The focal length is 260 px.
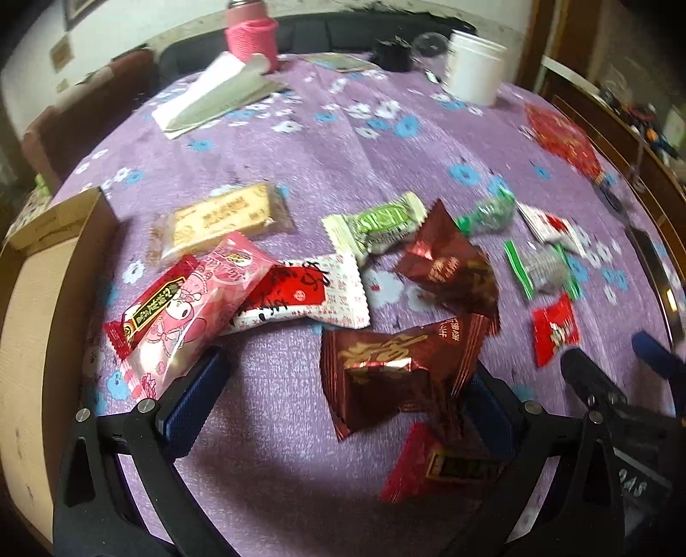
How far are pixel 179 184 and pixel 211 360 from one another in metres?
0.16

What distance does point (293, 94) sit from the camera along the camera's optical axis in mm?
265

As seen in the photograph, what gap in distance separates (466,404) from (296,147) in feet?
0.68

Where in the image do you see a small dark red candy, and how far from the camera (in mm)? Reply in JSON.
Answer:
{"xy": [437, 466], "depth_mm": 83}

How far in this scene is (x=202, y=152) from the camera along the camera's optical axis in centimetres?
19.8

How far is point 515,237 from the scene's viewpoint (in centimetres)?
15.2

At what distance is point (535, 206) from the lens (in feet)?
0.56

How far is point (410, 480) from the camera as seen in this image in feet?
0.27

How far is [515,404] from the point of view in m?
0.07

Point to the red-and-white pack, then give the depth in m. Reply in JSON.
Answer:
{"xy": [317, 296], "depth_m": 0.113}

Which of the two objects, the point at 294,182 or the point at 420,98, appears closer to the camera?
the point at 294,182

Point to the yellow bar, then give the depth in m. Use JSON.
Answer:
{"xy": [223, 219], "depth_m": 0.143}

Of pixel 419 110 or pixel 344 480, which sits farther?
pixel 419 110

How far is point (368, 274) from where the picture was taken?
137 millimetres

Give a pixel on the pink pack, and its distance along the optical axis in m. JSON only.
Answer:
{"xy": [192, 308], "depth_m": 0.096}

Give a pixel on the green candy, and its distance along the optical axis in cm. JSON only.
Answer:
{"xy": [377, 223], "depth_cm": 13.1}

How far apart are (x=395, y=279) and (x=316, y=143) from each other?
134 mm

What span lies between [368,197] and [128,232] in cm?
18.3

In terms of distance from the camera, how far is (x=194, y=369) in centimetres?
9.0

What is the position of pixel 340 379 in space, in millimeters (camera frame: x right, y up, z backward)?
(0, -35, -89)

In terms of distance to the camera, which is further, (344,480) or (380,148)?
(380,148)

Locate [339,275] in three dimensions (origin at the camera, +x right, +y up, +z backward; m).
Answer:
(0.000, 0.002, -0.118)

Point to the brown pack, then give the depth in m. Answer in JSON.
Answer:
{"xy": [398, 368], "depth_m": 0.084}
